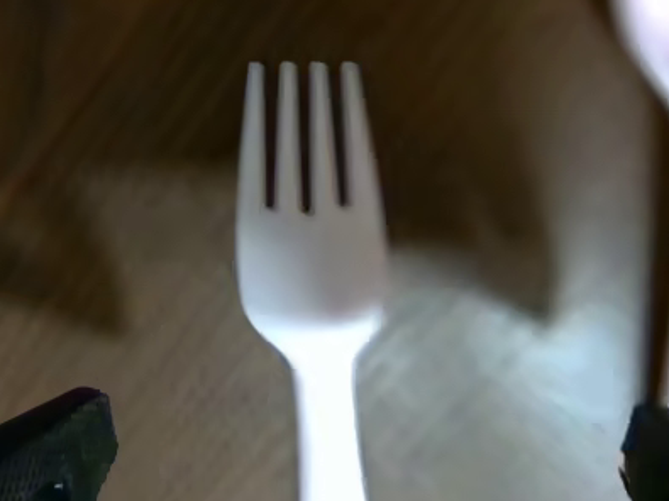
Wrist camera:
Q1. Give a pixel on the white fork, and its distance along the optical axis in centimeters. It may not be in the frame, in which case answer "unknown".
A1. (310, 275), 9.5 cm

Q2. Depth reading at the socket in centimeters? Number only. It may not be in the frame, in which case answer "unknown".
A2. unknown

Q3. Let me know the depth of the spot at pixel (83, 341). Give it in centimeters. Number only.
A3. 11.4

